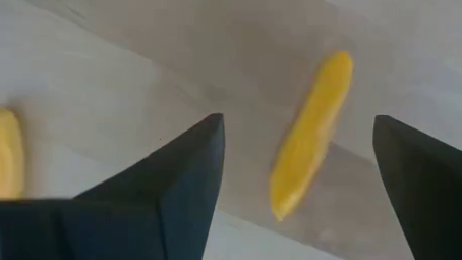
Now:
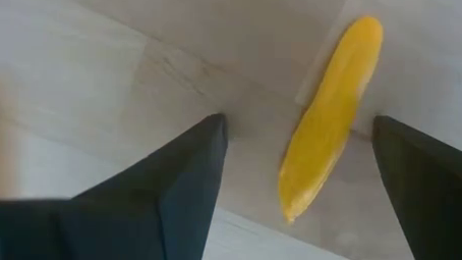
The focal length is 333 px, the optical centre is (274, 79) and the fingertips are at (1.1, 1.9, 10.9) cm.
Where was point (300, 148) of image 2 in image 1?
[286, 159]
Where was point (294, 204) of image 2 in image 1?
[282, 206]
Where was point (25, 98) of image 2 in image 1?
[56, 116]
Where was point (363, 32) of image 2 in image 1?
[338, 65]
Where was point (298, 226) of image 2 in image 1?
[286, 225]
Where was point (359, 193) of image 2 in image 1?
[337, 195]
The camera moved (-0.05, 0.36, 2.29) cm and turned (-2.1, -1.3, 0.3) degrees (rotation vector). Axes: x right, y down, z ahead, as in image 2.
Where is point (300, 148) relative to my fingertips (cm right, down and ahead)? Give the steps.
Match in image 1: (286, 159)
Lens distortion: small
With the camera's turn undone = (286, 159) rotated by (2.1, 1.3, -0.3) degrees = (294, 146)
Parallax in x = 294 − 300 = -6 px, too small to triangulate
Depth by eye ≈ 10.6 cm
Right of the camera = (x − centre x) × depth / focal length = (300 − 274) × 10.6 / 333 = 0.8 cm
Down from the camera = (y − centre y) × depth / focal length = (148 − 79) × 10.6 / 333 = 2.2 cm
Offset = (right, down, depth) − fingertips = (0.8, 2.2, 10.6) − (1.1, 1.9, 10.9) = (-0.3, 0.3, -0.3) cm
Would closing now pinch that exact spot? yes
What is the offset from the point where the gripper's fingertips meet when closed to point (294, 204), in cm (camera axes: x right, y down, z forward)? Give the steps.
Match in image 1: (282, 206)
Lens distortion: small
With the camera's turn undone = (282, 206) rotated by (2.1, 1.3, -0.3) degrees = (290, 192)
Parallax in y = 192 − 204 = -12 px
Pixels from centre = 192 − 79 = 113 px
Depth = (focal length × move down − pixels from centre × move ahead) / parallax = (333 × 0.36 − 113 × 2.29) / (-12) = (119.88 − 258.77) / (-12) = -138.89 / (-12) = 11.6 cm
Right of the camera = (x − centre x) × depth / focal length = (294 − 274) × 11.6 / 333 = 0.7 cm
Down from the camera = (y − centre y) × depth / focal length = (204 − 79) × 11.6 / 333 = 4.4 cm
Offset = (right, down, depth) − fingertips = (0.7, 4.4, 11.6) − (1.1, 1.9, 10.9) = (-0.4, 2.5, 0.7) cm
Would closing now pinch that exact spot? no
